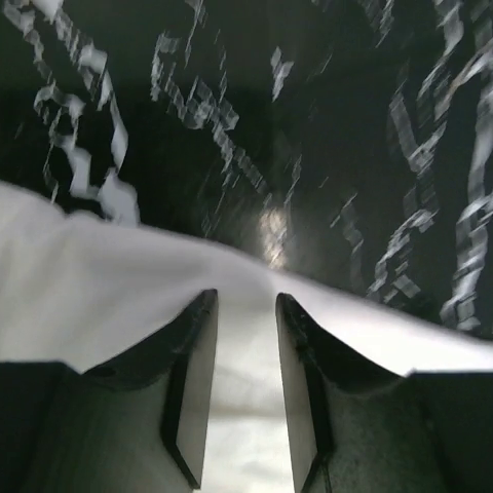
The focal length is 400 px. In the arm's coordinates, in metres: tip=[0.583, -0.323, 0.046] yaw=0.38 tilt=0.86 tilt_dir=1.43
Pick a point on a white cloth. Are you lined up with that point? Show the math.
White cloth: pixel (26, 281)
Spot straight below the gripper: (231, 294)
Offset right in the picture ~ -0.071 m
Offset up in the picture ~ 0.010 m
Picture right, in the arm's axes = (cos(yaw), sin(yaw)) = (cos(0.38), sin(0.38)) = (0.929, 0.371)
Picture up, in the arm's axes = (-sin(yaw), cos(yaw)) = (-0.371, 0.929)
Move = offset right * picture right + offset up * picture up = -0.071 * (0.929, 0.371) + 0.010 * (-0.371, 0.929) = (-0.070, -0.017) m
Target = tip + move = (0.583, -0.323) + (-0.070, -0.017) = (0.513, -0.340) m
Length of the move = sqrt((-0.070)**2 + (-0.017)**2) = 0.072 m
Lined up (within 0.02 m)? 0.072 >= 0.02, so no
